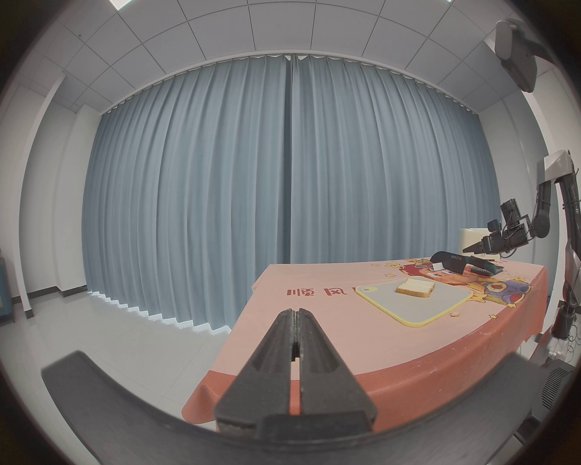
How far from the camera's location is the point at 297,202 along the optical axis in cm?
114.7

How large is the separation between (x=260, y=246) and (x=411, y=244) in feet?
4.336

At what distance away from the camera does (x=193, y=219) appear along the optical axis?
1192 mm

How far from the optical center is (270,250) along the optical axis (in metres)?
1.164

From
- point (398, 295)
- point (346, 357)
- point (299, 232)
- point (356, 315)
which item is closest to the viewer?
point (346, 357)

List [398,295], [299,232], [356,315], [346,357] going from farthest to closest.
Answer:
[299,232] → [398,295] → [356,315] → [346,357]

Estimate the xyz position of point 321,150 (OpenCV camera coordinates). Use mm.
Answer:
(257, -652, 1172)

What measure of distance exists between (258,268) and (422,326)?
1097 millimetres

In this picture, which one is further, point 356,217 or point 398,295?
point 356,217

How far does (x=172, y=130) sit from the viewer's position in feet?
3.820

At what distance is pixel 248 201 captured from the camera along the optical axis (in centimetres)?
117.3

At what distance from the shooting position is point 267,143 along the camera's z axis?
116.0 centimetres

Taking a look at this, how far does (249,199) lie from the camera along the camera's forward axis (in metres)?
1.165

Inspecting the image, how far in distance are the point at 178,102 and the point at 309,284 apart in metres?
2.108

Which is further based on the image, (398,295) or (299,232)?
(299,232)

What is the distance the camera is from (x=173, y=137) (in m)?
1.164

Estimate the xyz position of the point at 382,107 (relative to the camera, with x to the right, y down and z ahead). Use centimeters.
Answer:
(92.7, -123.7, 117.8)

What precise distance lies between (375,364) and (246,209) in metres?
1.181

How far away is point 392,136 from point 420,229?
0.904 meters

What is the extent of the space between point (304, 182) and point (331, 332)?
1119 mm

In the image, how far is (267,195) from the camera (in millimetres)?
1163

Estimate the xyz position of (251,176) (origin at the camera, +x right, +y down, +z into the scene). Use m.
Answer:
(-0.293, -0.423, 1.159)

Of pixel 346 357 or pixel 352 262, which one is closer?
pixel 346 357
